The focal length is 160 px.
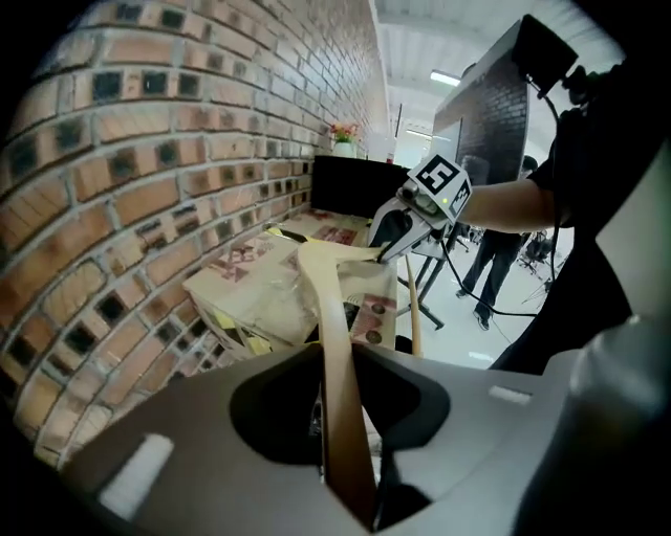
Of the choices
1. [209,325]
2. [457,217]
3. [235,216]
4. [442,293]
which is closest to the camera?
[457,217]

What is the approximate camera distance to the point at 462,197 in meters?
0.183

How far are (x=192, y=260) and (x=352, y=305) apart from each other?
1.086ft

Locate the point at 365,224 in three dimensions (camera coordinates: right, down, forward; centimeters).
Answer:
(12.0, -16.6, 59.6)

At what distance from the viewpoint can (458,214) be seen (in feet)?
0.676

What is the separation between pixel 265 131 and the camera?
1.055 feet

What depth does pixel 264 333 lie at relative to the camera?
201 mm

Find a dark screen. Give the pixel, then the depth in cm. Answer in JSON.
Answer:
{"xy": [355, 185], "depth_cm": 59.9}

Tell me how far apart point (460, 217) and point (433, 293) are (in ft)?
5.271

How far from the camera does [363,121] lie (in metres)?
1.138

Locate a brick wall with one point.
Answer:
[158, 158]

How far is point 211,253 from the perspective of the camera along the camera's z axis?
301mm

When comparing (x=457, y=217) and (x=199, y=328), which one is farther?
(x=199, y=328)

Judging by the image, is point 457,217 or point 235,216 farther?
point 235,216

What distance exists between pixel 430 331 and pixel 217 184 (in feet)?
5.135

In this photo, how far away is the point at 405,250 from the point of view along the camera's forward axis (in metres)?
0.243

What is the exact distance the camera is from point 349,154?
0.705 m

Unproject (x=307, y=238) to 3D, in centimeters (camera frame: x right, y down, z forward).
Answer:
(-7.9, -8.6, 45.9)

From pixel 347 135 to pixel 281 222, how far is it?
556 mm
